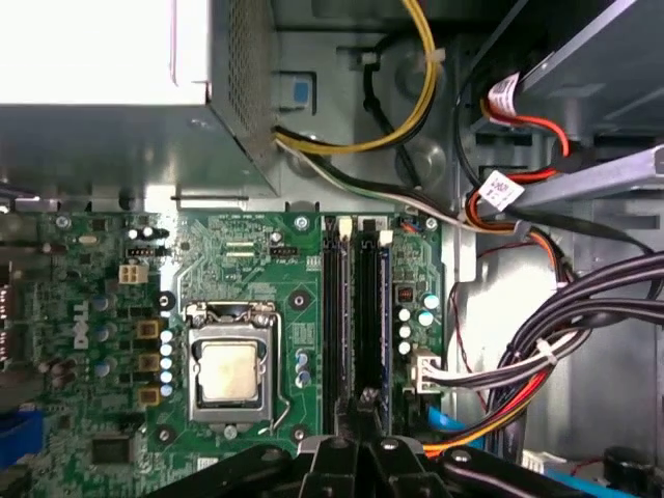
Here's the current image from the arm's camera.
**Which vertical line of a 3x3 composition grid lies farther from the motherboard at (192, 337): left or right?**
Right.

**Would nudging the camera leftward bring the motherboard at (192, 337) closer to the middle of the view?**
Yes.

